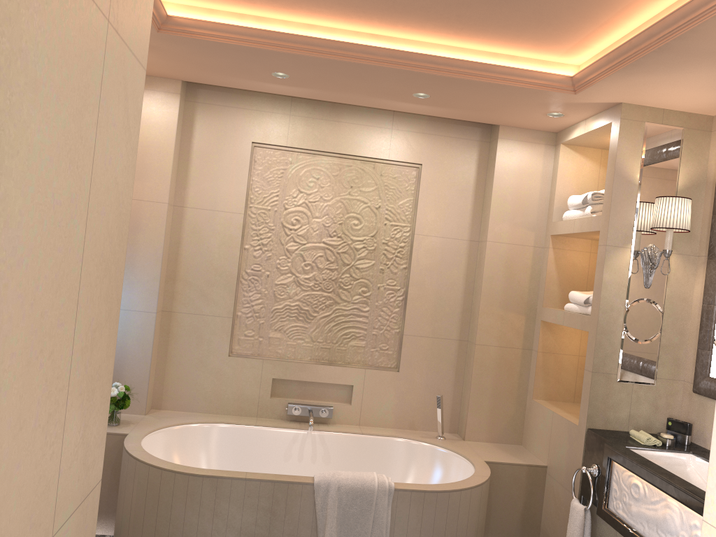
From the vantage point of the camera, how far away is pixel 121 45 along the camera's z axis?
32.1 inches

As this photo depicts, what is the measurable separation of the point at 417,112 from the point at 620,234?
54.2 inches

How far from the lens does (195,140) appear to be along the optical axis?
3.76 m

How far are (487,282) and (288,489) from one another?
1766 mm

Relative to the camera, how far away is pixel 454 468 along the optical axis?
3543mm

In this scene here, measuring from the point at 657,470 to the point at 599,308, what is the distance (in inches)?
34.4

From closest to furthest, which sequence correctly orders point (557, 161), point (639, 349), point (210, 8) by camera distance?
point (210, 8), point (639, 349), point (557, 161)

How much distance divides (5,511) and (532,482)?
3.31 meters

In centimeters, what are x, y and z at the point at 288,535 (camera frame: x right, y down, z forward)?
(-31, 121, 280)

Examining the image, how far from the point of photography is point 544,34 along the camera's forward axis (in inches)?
108

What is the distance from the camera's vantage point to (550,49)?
291 cm

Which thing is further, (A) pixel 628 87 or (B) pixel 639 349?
(B) pixel 639 349

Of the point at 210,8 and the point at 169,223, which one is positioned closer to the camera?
the point at 210,8

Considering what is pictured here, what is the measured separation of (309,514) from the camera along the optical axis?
2.81 meters

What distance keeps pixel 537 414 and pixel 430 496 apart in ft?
3.64

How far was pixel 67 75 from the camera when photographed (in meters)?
0.64

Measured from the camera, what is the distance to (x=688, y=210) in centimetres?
293

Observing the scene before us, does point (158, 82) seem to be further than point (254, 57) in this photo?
Yes

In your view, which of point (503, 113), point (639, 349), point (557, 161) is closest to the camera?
point (639, 349)

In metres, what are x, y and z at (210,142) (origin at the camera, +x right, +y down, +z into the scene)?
(-0.90, -0.76, 3.77)

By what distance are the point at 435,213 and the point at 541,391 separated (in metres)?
1.28

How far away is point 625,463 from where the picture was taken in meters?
2.66

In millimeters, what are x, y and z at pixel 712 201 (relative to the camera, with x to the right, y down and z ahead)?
(1774, -337, 3100)
